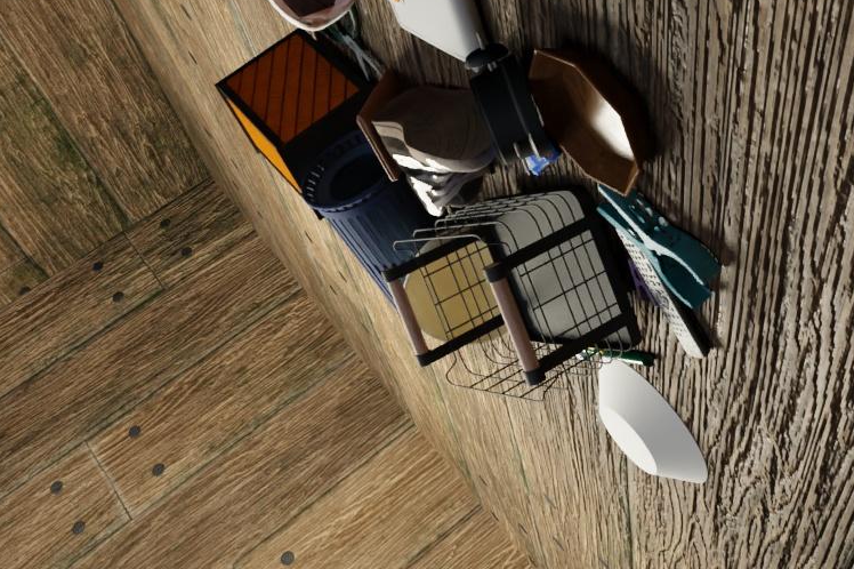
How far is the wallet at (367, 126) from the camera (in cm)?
117.7
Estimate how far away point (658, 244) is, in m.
0.819
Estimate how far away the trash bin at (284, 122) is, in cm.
136.1
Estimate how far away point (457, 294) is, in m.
1.190
